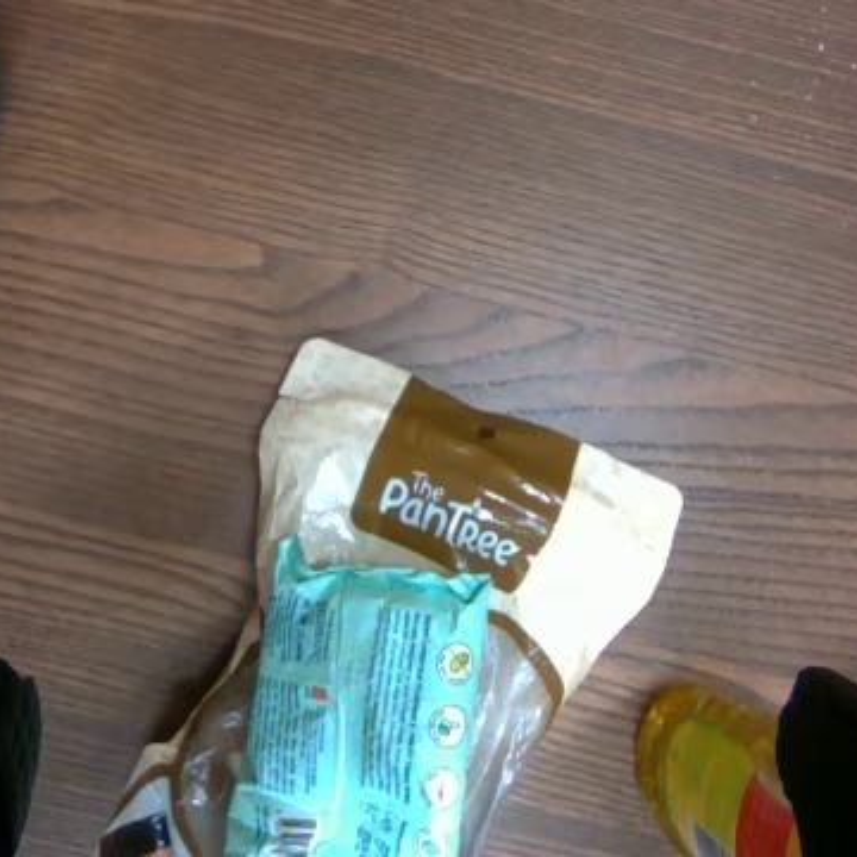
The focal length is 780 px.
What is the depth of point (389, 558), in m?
0.270
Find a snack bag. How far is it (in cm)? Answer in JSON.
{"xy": [417, 484], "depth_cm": 27.1}
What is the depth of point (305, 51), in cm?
31.6
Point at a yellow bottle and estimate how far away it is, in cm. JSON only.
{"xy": [708, 770], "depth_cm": 25.4}
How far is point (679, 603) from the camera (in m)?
0.311
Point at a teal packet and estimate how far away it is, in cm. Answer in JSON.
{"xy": [363, 729], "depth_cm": 24.2}
